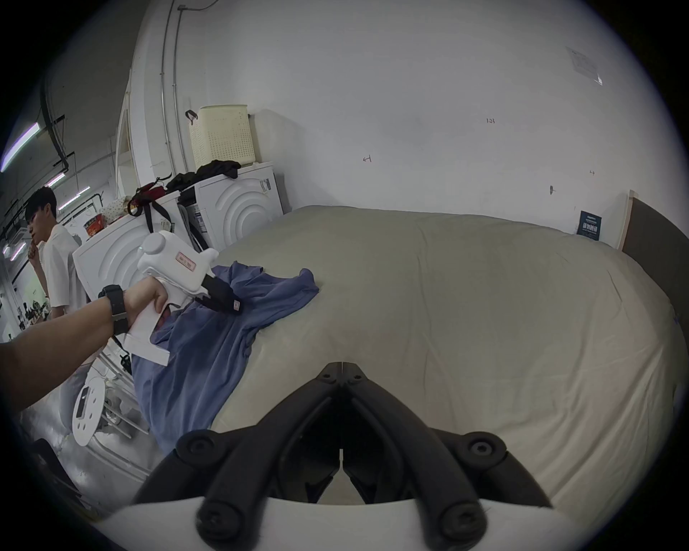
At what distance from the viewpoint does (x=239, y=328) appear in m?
0.38

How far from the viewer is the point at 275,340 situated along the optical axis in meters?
0.35

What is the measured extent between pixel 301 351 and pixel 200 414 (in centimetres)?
20.8

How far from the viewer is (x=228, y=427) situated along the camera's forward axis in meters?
0.21

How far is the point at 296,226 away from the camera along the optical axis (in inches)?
35.58

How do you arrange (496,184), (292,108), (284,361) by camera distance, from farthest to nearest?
(292,108), (496,184), (284,361)

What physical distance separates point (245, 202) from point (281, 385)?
1047 millimetres

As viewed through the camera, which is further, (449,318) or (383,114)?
(383,114)

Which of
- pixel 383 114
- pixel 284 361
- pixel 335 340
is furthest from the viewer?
pixel 383 114

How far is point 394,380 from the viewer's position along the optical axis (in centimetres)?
25.7

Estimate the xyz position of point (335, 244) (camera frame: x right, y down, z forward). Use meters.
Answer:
(-0.030, -0.107, 0.675)

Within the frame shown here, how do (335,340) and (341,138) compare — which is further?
(341,138)

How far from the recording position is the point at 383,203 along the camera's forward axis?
1075mm

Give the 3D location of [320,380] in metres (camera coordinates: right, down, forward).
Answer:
(-0.011, 0.048, 0.086)

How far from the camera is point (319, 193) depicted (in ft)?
4.05

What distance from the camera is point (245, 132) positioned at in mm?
1064

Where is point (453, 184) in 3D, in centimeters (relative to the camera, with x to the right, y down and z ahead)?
(53.1, -44.8, 84.1)

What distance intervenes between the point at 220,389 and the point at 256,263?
444 mm

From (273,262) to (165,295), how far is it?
0.39 m

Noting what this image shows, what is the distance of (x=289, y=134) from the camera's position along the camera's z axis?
108.5 centimetres

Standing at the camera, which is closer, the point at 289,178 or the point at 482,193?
the point at 482,193

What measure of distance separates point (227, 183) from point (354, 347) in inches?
40.66

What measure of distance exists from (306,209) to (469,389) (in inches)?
45.71
